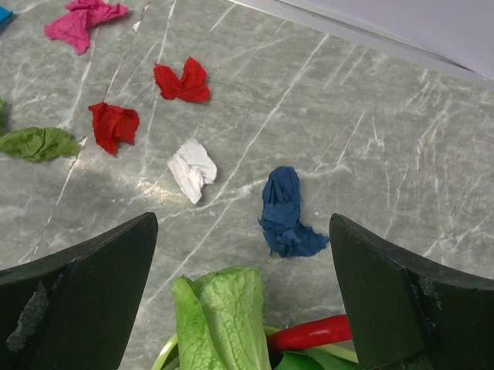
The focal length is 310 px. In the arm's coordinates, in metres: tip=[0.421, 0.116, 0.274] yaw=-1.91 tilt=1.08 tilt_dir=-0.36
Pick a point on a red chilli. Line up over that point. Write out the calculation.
Red chilli: at (312, 333)
Going straight down, the gripper lands at: (241, 236)
Offset right in the image ≈ 0.065 m
Offset up in the image ≈ -0.089 m
Image right, in the arm's axes = (cos(yaw), sin(yaw)) = (cos(-1.91), sin(-1.91)) = (-0.333, -0.943)
Image up, in the arm's axes = (-sin(yaw), cos(yaw)) = (0.943, -0.333)
Move = offset right × image right + offset up × image up = 0.065 × (-0.333, -0.943) + (-0.089) × (0.943, -0.333) = (-0.106, -0.032) m
Goal = tip + move = (0.421, 0.116) + (-0.106, -0.032) = (0.315, 0.084) m
Distance to move = √((-0.106)² + (-0.032)²) = 0.111 m
Lined up before the move (within 0.02 m)? 0.111 ≥ 0.02, so no
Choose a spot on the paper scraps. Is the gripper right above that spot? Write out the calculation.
Paper scraps: at (114, 123)
Going straight down, the gripper lands at: (241, 236)
Offset right in the image ≈ -0.170 m
Offset up in the image ≈ 0.144 m
Image right, in the arm's axes = (cos(yaw), sin(yaw)) = (cos(-1.91), sin(-1.91)) = (-0.333, -0.943)
Image up, in the arm's axes = (-sin(yaw), cos(yaw)) = (0.943, -0.333)
Move = offset right × image right + offset up × image up = -0.170 × (-0.333, -0.943) + 0.144 × (0.943, -0.333) = (0.192, 0.112) m
Goal = tip + move = (0.421, 0.116) + (0.192, 0.112) = (0.613, 0.228) m
Distance to move = √(0.192² + 0.112²) = 0.222 m
Lined up (within 0.02 m)? 0.222 ≥ 0.02, so no
